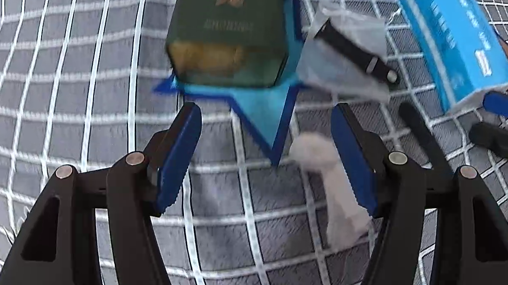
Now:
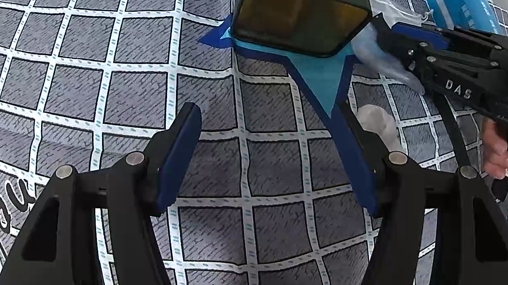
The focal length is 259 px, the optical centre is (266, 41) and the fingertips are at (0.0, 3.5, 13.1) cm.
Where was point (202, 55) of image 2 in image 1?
[155, 102]
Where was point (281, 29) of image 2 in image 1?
[222, 71]
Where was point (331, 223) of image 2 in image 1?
[275, 241]
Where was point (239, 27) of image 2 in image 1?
[181, 76]
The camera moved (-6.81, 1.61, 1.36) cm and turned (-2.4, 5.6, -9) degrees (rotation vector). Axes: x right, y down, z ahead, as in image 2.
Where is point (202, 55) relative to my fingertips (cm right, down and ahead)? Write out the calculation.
Match in image 1: (155, 102)
Lens distortion: too large to triangulate
Depth ~ 16.1 cm
Right of the camera = (x - centre x) * depth / focal length = (202 - 266) * 16.1 / 259 = -4.0 cm
Down from the camera = (y - centre y) * depth / focal length = (55 - 41) * 16.1 / 259 = 0.9 cm
Offset = (right, down, depth) - fingertips = (-4.0, 0.9, 16.1) - (0.0, 3.5, 13.1) = (-4.0, -2.6, 3.0) cm
Between the fingers? no
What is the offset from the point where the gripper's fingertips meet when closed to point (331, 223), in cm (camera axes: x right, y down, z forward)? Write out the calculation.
Match in image 1: (275, 241)
Lens distortion: too large to triangulate
Depth ~ 12.6 cm
Right of the camera ~ 4.0 cm
Down from the camera ~ 11.2 cm
Offset = (right, down, depth) - fingertips = (4.0, 11.2, 12.6) - (0.0, 3.5, 13.1) = (4.0, 7.7, -0.5) cm
Between the fingers? no
